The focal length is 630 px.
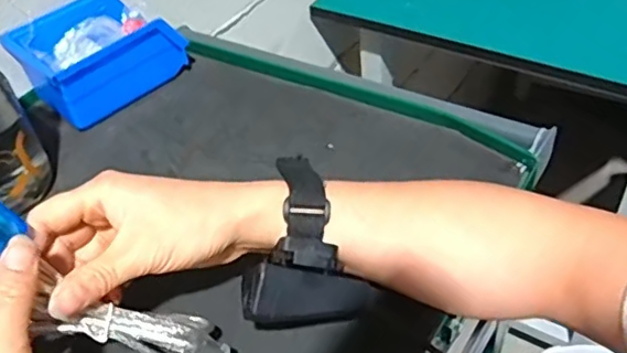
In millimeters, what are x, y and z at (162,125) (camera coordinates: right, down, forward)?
(-143, -48, 593)

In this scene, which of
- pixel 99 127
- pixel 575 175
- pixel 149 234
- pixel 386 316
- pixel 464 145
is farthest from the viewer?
pixel 575 175

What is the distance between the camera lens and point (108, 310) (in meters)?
0.348

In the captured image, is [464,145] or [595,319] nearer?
[595,319]

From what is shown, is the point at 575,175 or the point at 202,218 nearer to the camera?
the point at 202,218

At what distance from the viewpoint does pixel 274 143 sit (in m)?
0.557

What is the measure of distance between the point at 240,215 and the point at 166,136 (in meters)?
0.246

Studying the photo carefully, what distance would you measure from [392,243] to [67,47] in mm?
392

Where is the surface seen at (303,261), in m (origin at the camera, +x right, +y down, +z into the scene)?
(-0.006, 0.049, 0.355)

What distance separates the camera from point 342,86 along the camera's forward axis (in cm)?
59.8

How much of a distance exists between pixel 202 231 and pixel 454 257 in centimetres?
15.1

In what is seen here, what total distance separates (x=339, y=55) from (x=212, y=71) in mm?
524

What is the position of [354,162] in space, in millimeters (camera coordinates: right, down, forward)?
(34, -11, 531)

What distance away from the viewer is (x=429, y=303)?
0.396 metres

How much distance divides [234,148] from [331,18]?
0.513m

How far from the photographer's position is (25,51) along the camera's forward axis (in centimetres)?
58.9

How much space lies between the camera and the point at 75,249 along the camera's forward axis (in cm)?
37.6

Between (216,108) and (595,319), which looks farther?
(216,108)

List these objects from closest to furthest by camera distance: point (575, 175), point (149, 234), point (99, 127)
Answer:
point (149, 234) → point (99, 127) → point (575, 175)

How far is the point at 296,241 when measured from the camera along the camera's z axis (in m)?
0.358

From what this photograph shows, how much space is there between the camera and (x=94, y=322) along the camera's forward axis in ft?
1.129

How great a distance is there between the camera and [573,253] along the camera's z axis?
0.380 meters

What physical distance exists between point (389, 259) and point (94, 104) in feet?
1.122
